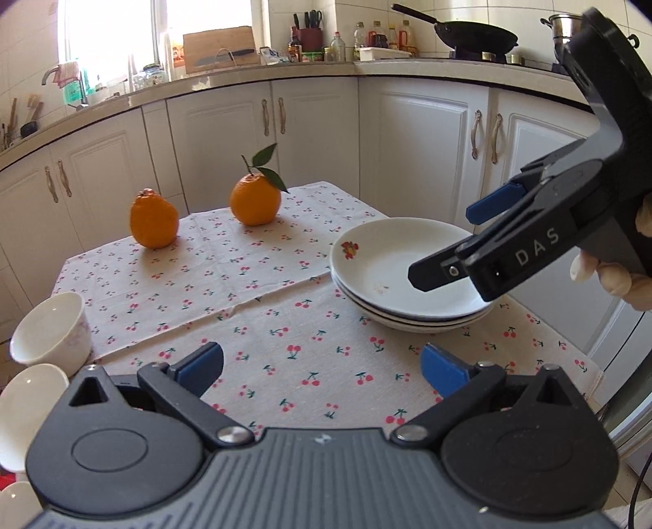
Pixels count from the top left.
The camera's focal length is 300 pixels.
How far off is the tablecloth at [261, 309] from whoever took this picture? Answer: about 0.31 meters
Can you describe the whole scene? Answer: A table covered with a white cloth with a small red cherry print stands in a kitchen, holding two oranges, a stack of white plates and some white bowls at the left edge. Behind it are white cabinets and a counter with a cutting board, bottles, a black pan and a metal pot. One black gripper fills the bottom of the view, and a second, with a hand beside it, comes in from the right over the plates.
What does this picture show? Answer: A black gripper with blue-tipped fingers faces a kitchen table with a cherry-print cloth, oranges, plates and bowls, while another gripper reaches in from the right.
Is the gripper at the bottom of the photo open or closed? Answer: It is open.
